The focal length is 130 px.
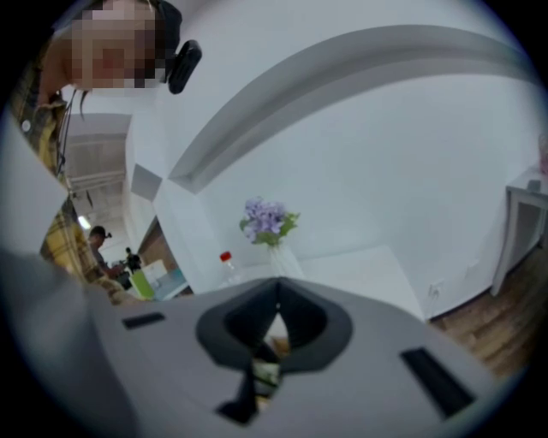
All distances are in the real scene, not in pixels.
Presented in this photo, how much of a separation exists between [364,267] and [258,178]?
55.9 centimetres

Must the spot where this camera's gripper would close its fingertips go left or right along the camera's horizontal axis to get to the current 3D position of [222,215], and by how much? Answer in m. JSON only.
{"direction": "left", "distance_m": 0.315}

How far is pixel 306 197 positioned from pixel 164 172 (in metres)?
0.871

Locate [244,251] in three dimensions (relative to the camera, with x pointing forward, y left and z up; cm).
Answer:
(74.2, 18.5, -20.9)

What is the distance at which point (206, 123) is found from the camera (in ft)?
1.402

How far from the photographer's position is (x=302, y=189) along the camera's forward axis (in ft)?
1.663

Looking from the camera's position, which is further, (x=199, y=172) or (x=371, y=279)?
(x=199, y=172)

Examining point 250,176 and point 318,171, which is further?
point 250,176

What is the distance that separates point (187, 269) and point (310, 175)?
0.998 metres

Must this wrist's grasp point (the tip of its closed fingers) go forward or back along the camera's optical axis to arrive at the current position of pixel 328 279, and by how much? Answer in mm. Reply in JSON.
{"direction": "forward", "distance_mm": 304}

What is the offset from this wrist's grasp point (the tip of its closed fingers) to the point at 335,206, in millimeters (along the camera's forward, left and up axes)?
(363, -235, 89)

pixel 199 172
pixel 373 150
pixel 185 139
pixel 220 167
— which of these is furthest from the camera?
pixel 199 172

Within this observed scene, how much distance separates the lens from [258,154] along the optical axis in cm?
54.7

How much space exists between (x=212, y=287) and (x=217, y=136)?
87.7 cm

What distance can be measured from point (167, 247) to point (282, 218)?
197.3 cm

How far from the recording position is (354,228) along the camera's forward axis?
1.498 feet

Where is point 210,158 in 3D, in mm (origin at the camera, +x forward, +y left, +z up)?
(676, 384, 337)

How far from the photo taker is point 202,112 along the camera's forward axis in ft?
1.391

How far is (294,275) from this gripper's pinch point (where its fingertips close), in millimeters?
196

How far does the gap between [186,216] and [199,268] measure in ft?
1.103

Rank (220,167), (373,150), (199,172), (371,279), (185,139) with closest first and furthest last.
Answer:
(371,279) → (373,150) → (185,139) → (220,167) → (199,172)

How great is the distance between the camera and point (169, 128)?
1.828ft

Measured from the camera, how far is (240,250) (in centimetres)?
75.5

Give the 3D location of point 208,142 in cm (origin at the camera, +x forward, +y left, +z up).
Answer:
(56.3, 34.2, 37.5)

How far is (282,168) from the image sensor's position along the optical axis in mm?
519

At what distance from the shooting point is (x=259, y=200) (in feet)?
0.850

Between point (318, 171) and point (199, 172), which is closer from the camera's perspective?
point (318, 171)
